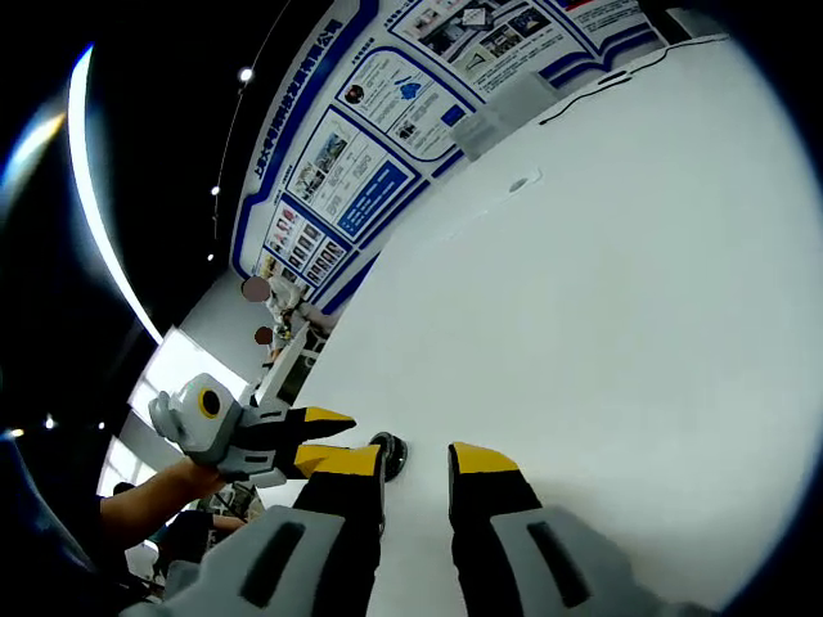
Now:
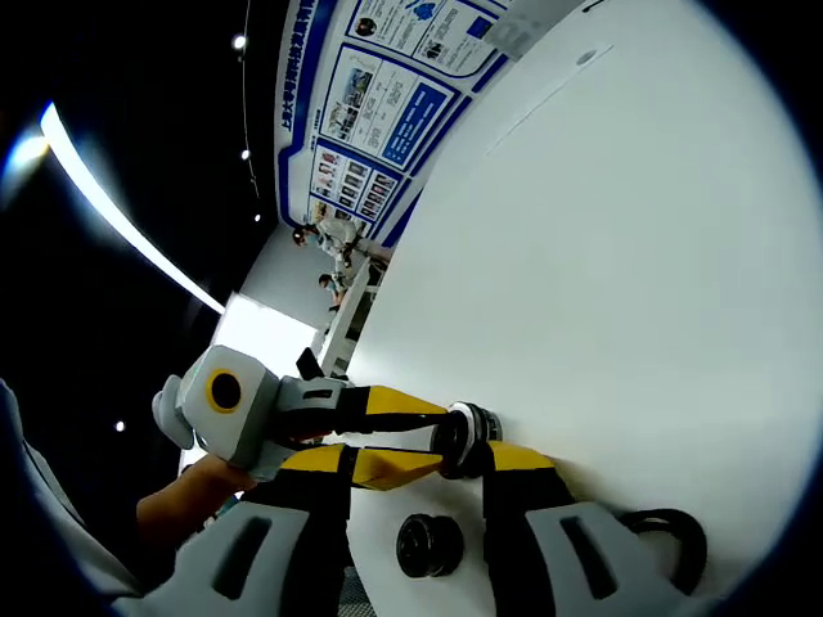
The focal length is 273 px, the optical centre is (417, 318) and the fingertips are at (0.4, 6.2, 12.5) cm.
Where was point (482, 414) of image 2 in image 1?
[399, 439]
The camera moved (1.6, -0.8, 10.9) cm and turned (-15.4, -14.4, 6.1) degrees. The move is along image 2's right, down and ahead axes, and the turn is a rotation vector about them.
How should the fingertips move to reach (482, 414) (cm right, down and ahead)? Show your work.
Match in image 1: (399, 439)
Lens distortion: too large to triangulate
Depth by eye ≈ 13.1 cm
Right of the camera ≈ 3.4 cm
Down from the camera ≈ 4.9 cm
Offset = (right, down, depth) - fingertips = (3.4, 4.9, 13.1) - (0.4, 6.2, 12.5) = (3.0, -1.3, 0.6) cm
If I closed now, would that point be between the fingertips? maybe
